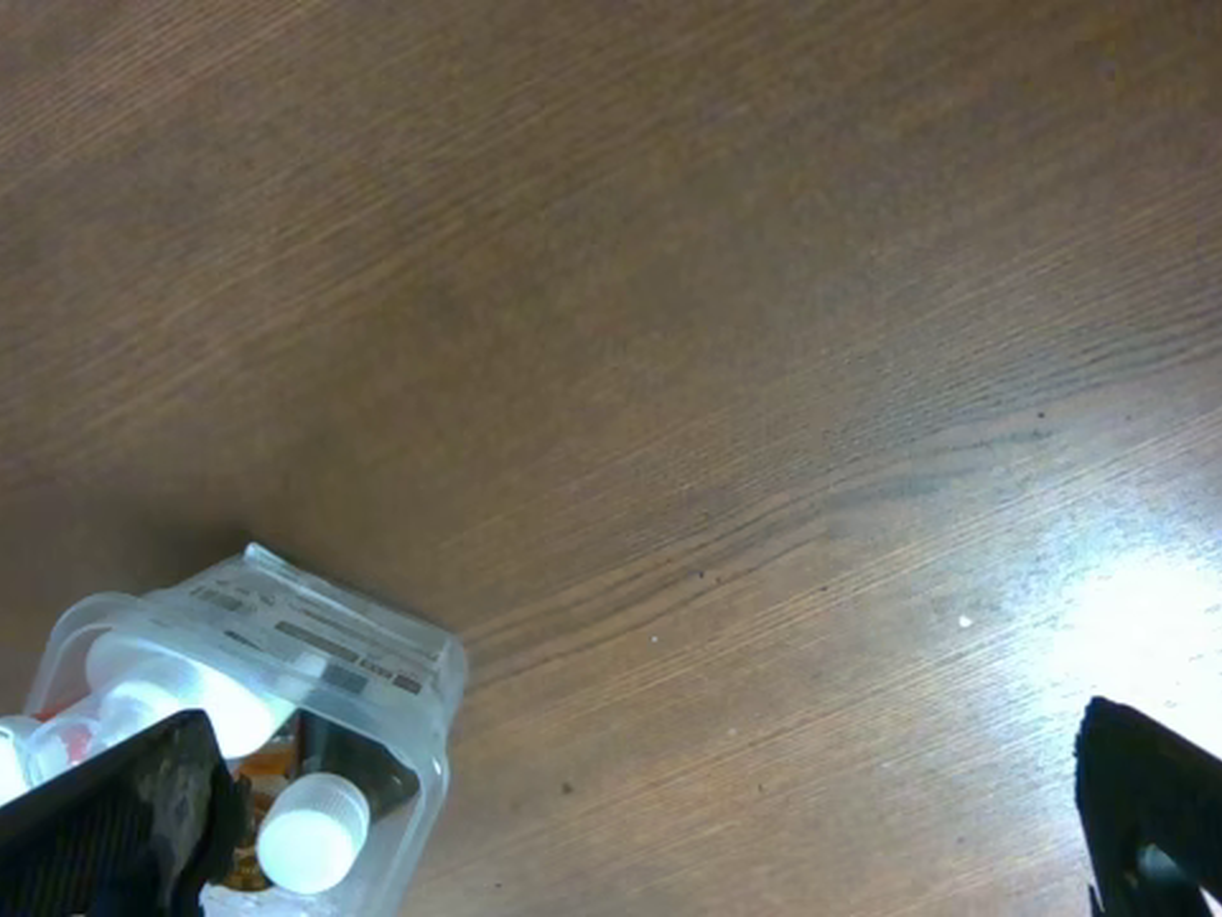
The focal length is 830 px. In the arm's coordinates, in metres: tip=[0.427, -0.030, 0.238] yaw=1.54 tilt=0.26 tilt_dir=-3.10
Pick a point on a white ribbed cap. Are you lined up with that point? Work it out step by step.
White ribbed cap: at (311, 836)
Where the gripper would land: (633, 437)
Offset right in the picture ≈ -0.101 m
Offset up in the picture ≈ -0.113 m
Picture right, in the arm's axes = (cos(yaw), sin(yaw)) = (cos(1.54), sin(1.54)) = (0.031, 1.000)
Picture up, in the arm's axes = (-sin(yaw), cos(yaw)) = (-1.000, 0.031)
Move = offset right × picture right + offset up × picture up = -0.101 × (0.031, 1.000) + (-0.113) × (-1.000, 0.031) = (0.110, -0.105) m
Goal = tip + move = (0.427, -0.030) + (0.110, -0.105) = (0.537, -0.135) m
Distance to move = √(0.110² + (-0.105)²) = 0.152 m
Lined up (within 0.02 m)? 0.152 ≥ 0.02, so no
